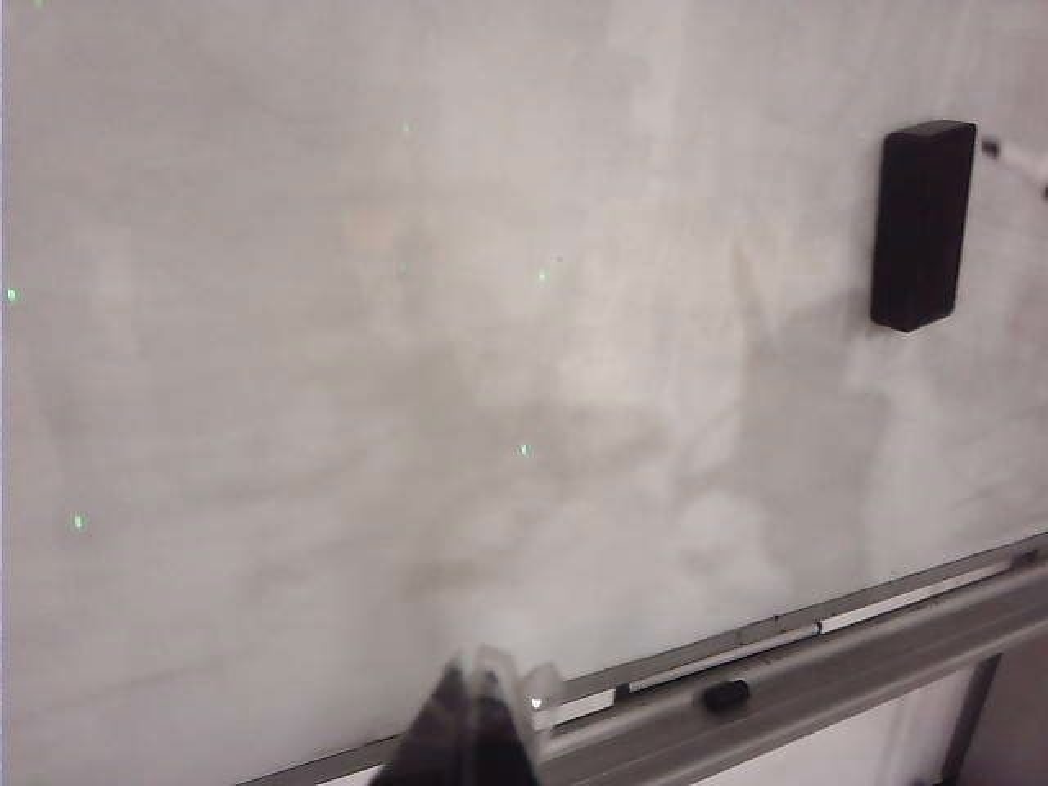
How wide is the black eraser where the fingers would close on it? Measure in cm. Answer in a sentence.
Side to side, the width of the black eraser is about 5.5 cm.

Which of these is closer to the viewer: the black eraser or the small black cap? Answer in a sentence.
Of the black eraser and the small black cap, the lower depth value goes to the black eraser.

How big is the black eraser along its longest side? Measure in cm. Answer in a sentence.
Measured end to end, the black eraser is approximately 12.8 cm.

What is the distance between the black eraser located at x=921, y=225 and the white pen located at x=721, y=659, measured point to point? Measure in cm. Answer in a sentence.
In the real scene, the black eraser and the white pen are separated by 33.8 cm, point to point.

